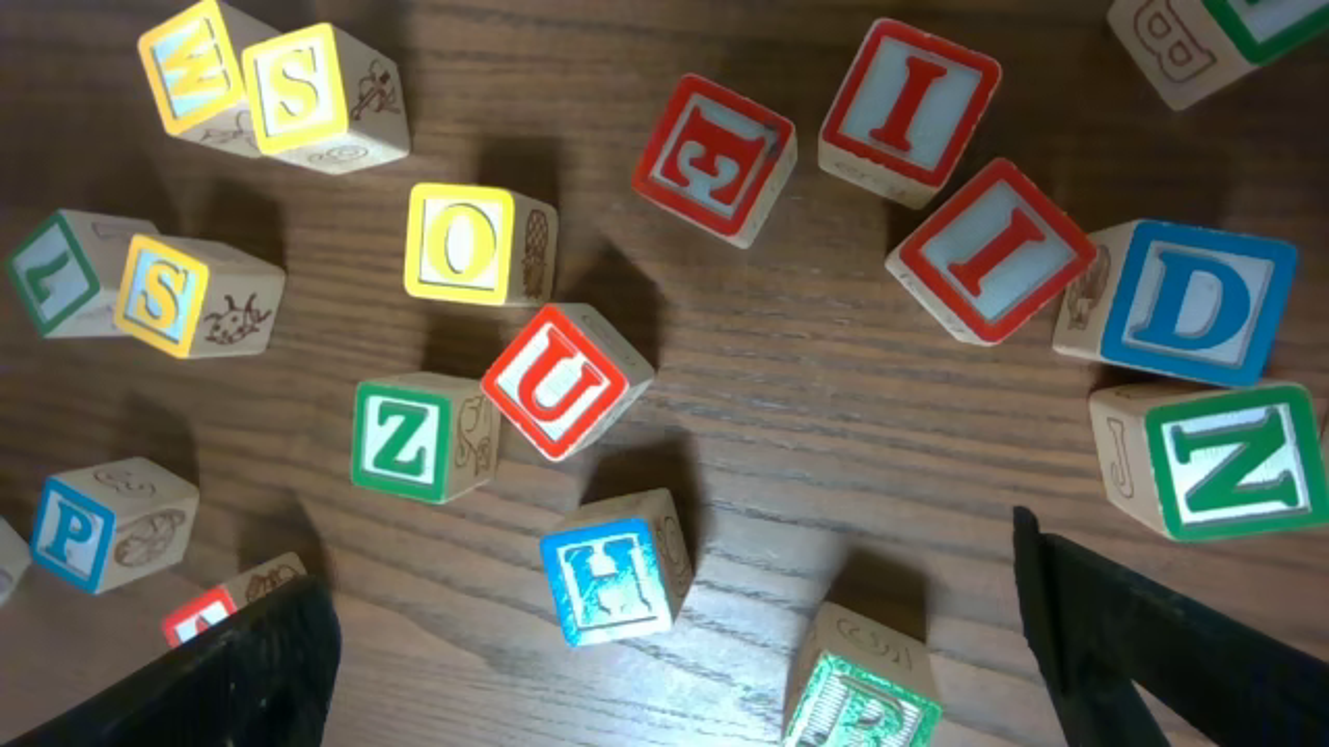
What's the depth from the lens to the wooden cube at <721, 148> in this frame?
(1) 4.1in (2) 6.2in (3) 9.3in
(2)
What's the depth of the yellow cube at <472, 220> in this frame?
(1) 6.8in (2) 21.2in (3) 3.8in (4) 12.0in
(1)
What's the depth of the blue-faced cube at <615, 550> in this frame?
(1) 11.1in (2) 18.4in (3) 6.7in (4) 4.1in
(3)
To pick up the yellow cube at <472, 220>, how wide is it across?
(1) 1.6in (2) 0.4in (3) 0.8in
(1)
